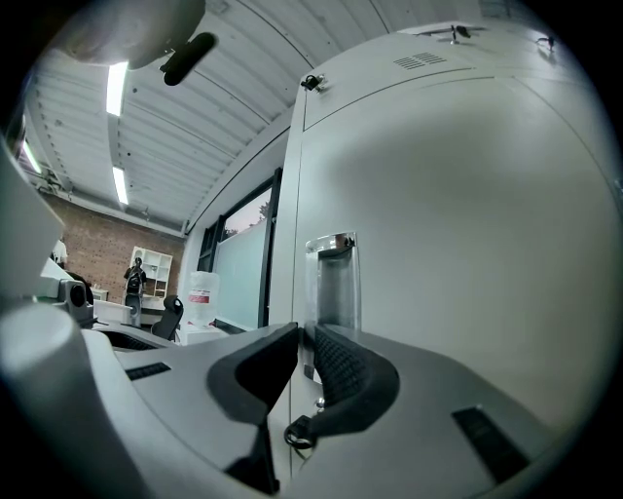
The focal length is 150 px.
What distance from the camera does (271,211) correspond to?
140.6 centimetres

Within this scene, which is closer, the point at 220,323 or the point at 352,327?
the point at 352,327

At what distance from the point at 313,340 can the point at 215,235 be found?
3.014m

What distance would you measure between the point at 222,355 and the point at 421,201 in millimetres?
134

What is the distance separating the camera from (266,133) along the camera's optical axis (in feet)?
4.448

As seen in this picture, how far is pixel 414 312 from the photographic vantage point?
0.064m

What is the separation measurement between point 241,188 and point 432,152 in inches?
91.36

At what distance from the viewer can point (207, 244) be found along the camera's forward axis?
9.873 ft

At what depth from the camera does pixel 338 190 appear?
4.88 inches

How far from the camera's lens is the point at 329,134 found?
141mm

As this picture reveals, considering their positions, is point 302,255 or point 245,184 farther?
point 245,184

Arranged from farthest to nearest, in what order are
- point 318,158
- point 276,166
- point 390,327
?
point 276,166
point 318,158
point 390,327

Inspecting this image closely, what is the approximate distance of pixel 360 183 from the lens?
0.113 metres

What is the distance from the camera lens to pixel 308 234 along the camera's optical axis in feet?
0.397

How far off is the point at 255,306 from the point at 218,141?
202.0 cm

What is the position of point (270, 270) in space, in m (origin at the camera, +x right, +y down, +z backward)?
(-0.336, 0.165, -1.225)

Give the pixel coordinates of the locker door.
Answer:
[458,244]

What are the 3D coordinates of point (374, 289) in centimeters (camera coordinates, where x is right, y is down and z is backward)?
(4.5, 2.7, -9.5)
